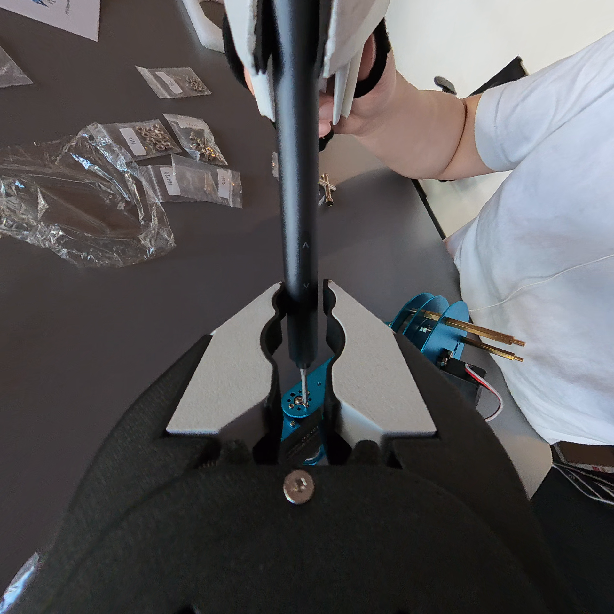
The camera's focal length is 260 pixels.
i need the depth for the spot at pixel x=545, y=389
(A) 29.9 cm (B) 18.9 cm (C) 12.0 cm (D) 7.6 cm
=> (A)
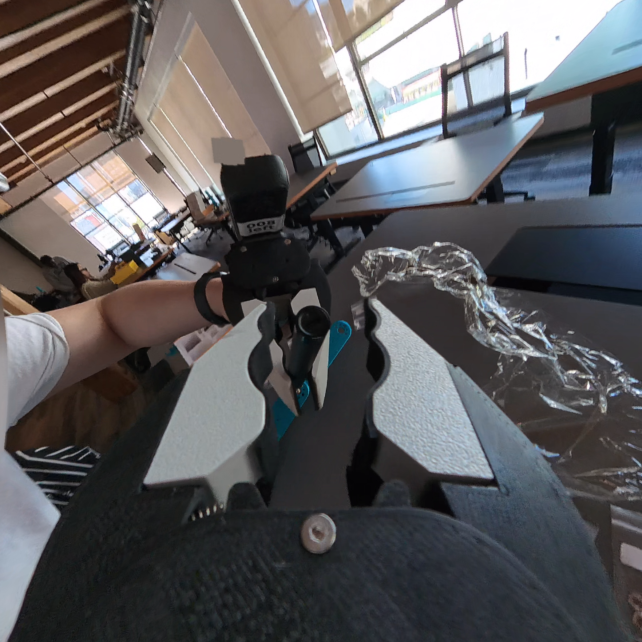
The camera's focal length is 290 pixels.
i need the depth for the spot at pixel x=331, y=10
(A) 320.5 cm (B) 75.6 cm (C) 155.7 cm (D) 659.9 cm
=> (A)
